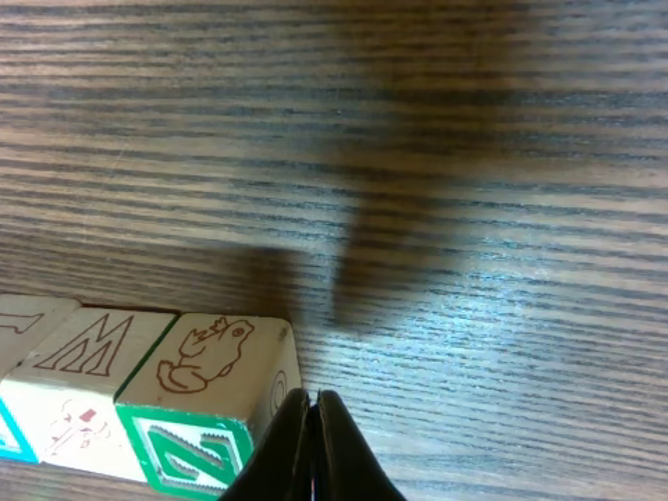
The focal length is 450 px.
nearer the camera, the surface at <555, 323> or the surface at <50, 265>:
The surface at <555, 323>
pale block visible:
Yes
the surface at <199, 313> camera depth:
4.5 inches
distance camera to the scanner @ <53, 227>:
Can't see any scanner
